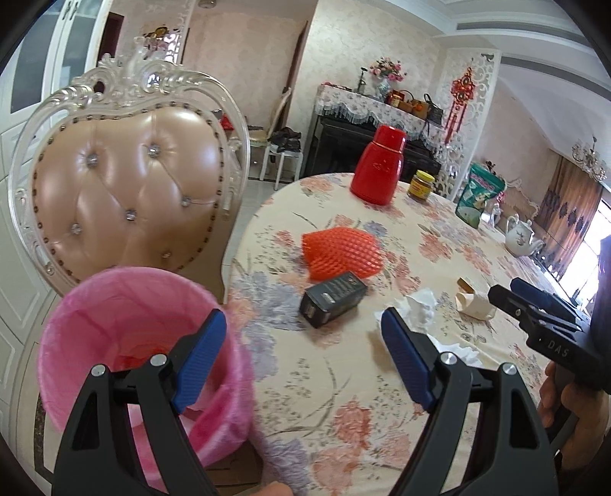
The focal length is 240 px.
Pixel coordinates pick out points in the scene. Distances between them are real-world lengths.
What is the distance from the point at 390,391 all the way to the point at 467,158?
269.6 centimetres

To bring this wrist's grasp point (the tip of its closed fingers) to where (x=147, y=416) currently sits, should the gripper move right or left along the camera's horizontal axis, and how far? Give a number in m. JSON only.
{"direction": "left", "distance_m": 0.046}

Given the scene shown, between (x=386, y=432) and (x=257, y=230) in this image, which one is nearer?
(x=386, y=432)

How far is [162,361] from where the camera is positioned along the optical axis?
0.069 metres

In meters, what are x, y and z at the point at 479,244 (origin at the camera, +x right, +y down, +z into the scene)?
(0.625, -0.025, 0.672)

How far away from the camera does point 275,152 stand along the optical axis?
7.445 feet

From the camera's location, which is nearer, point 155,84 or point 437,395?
point 437,395

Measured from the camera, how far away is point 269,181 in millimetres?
2671

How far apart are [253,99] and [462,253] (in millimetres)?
3784

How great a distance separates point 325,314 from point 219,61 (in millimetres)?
4142

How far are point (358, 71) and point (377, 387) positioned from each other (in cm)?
290.1

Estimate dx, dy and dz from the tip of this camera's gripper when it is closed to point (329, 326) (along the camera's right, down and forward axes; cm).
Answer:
(3.3, 6.2, 16.3)

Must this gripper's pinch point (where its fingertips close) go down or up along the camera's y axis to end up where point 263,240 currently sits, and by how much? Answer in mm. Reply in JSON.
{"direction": "up", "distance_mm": 53}

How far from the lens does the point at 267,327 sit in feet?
0.889

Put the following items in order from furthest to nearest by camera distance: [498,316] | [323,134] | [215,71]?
1. [215,71]
2. [323,134]
3. [498,316]

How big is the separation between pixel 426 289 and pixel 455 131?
271.9cm

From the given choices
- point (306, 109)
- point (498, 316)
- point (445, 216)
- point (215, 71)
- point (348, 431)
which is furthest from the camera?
point (215, 71)

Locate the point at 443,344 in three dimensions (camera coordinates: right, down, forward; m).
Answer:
(0.215, 0.145, 0.299)

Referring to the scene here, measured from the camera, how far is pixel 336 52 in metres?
1.905

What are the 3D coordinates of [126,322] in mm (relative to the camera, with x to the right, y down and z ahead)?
(-256, 103, 256)

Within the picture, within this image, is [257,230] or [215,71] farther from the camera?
[215,71]

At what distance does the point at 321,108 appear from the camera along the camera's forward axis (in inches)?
79.57

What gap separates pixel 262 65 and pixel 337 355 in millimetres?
4046

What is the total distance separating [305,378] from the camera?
0.228m

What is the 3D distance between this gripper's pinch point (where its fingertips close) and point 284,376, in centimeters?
13.7

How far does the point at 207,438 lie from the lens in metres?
0.129

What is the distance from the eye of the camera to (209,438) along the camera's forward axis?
0.128 meters
